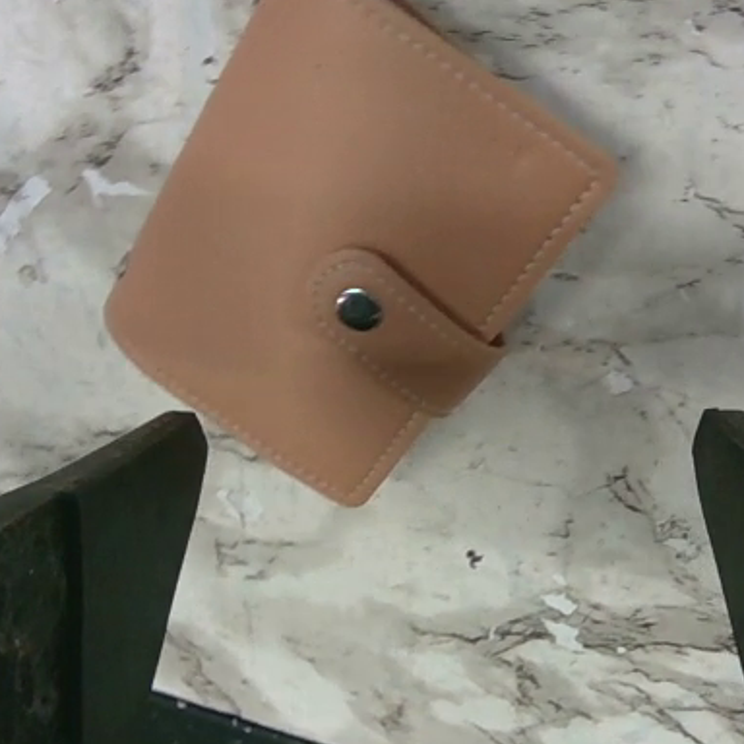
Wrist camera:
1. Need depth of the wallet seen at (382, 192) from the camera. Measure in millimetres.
162
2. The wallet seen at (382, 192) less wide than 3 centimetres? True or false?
false
